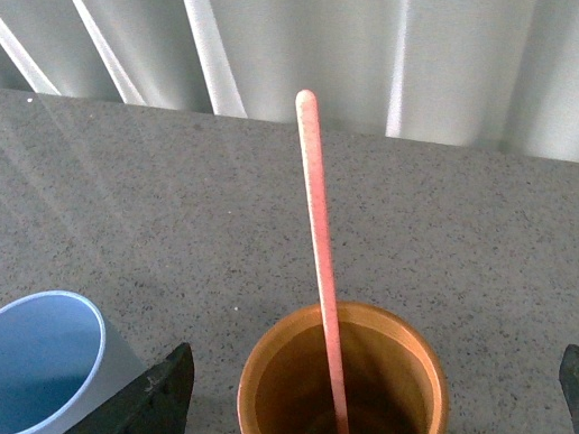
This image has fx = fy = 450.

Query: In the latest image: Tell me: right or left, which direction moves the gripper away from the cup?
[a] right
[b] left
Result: [b] left
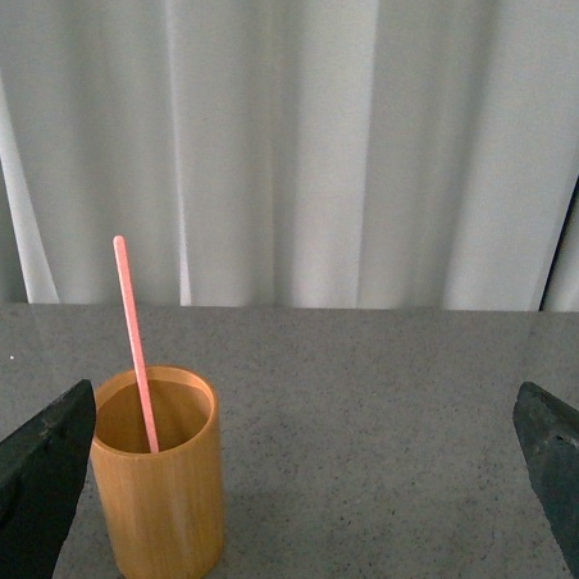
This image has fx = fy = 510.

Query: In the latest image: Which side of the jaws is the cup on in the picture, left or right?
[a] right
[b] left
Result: [b] left
